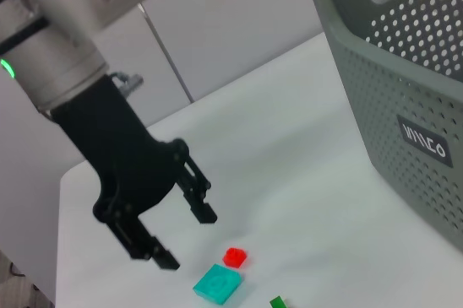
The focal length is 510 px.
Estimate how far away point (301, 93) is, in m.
0.678
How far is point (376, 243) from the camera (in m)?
0.412
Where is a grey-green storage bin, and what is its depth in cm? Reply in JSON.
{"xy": [429, 120], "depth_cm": 30.0}
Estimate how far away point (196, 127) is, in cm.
73.4
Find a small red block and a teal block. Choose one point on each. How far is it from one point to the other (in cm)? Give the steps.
Small red block: pixel (235, 257), depth: about 45.5 cm
Teal block: pixel (217, 285), depth: about 43.5 cm
Offset in the image plane: about 2.6 cm
Depth offset = 45.5 - 43.5 = 2.0 cm
Distance = sqrt(offset in the image plane^2 + depth offset^2) = sqrt(2.6^2 + 2.0^2) = 3.3 cm
